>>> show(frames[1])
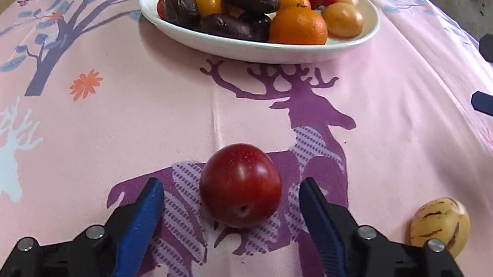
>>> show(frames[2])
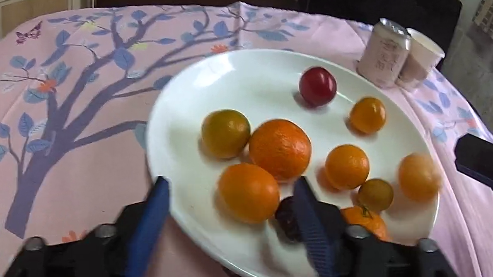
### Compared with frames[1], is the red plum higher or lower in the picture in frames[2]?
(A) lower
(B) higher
B

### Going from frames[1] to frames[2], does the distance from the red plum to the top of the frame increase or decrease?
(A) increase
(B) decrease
B

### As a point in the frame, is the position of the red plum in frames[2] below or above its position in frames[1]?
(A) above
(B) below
A

